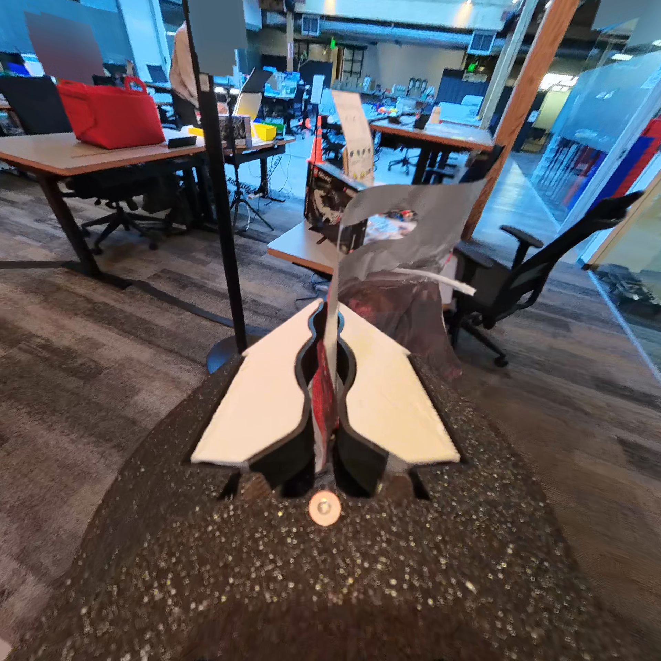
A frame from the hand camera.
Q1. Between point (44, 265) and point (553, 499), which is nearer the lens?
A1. The closer one is point (553, 499).

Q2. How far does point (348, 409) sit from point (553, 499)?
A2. roughly 1.60 m

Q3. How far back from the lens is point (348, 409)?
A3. Its depth is about 0.08 m.

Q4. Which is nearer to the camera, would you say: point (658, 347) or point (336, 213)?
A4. The nearer one is point (336, 213).

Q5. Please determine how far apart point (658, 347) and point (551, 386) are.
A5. Around 1.19 m.

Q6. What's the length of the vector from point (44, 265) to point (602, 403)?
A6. The distance is about 3.74 m.

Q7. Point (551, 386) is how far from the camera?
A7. 1.65 m, roughly.

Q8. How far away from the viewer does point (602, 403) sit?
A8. Approximately 1.60 m.

